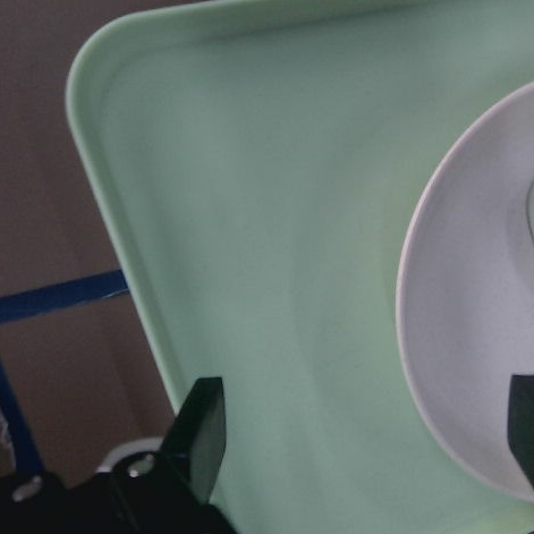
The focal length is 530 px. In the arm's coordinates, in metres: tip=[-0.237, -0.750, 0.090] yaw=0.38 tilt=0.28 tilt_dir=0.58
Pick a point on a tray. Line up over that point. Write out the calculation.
Tray: at (262, 138)
Where the gripper would land: (310, 331)
Gap right in the picture ≈ -0.019 m
Gap up in the picture ≈ 0.082 m
Picture right, in the arm's axes = (cos(yaw), sin(yaw)) = (cos(0.38), sin(0.38)) = (0.929, 0.371)
Picture up, in the arm's axes = (-sin(yaw), cos(yaw)) = (-0.371, 0.929)
Move = gap right × picture right + gap up × picture up = -0.019 × (0.929, 0.371) + 0.082 × (-0.371, 0.929) = (-0.048, 0.069) m
New position = tip + move = (-0.237, -0.750) + (-0.048, 0.069) = (-0.285, -0.681) m
Distance to move = √((-0.048)² + 0.069²) = 0.084 m
Lined up to begin with (within 0.02 m)? 0.084 ≥ 0.02, so no
